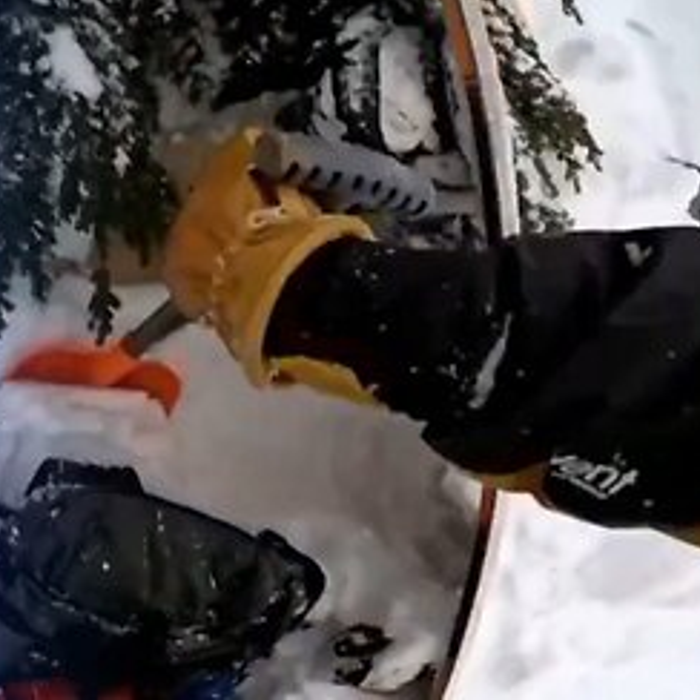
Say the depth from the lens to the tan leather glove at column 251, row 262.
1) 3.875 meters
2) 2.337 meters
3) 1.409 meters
2)
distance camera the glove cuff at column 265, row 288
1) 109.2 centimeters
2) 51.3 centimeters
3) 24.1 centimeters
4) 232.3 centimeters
4)
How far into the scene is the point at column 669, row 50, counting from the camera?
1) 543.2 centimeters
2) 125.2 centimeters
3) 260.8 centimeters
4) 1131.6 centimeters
3)
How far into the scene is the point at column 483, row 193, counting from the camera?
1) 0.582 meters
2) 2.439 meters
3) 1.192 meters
2)
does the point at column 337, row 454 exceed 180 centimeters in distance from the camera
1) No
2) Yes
2)
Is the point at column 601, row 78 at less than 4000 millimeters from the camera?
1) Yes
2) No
1)
